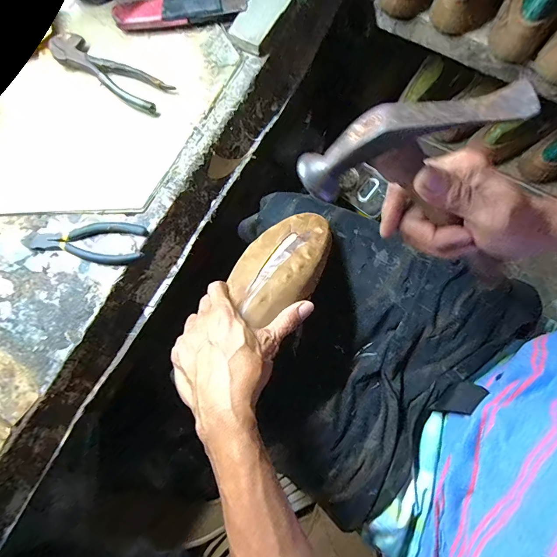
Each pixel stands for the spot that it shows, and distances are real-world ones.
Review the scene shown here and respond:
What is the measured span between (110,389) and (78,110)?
1.612ft

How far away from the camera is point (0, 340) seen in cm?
41.0

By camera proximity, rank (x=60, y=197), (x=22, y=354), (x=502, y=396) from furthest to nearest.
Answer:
1. (x=60, y=197)
2. (x=22, y=354)
3. (x=502, y=396)

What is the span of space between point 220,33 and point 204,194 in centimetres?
21.4

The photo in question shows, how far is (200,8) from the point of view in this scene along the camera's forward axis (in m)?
0.457

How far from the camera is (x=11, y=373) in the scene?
400 mm

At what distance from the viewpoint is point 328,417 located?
1.395 ft

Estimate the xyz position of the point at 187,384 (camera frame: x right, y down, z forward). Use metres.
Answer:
(-0.090, 0.105, 0.348)

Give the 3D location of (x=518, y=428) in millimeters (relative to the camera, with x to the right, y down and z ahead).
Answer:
(216, 135, 315)

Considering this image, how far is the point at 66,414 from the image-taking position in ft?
1.455

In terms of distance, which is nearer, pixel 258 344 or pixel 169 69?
pixel 258 344

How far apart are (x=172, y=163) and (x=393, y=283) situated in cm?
31.3

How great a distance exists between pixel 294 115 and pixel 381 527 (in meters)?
0.909

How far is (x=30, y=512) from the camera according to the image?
1.847ft

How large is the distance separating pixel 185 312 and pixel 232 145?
16.75 inches

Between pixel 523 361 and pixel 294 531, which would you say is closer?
pixel 294 531

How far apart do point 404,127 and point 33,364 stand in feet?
1.471

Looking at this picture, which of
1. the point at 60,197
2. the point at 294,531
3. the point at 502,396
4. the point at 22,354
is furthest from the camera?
the point at 60,197

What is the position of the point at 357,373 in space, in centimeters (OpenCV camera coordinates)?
(10.1, 12.2, 44.9)

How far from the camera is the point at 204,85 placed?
1.508ft

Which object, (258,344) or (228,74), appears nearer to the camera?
(258,344)

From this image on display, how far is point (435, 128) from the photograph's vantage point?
208mm

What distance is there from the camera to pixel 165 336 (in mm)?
763
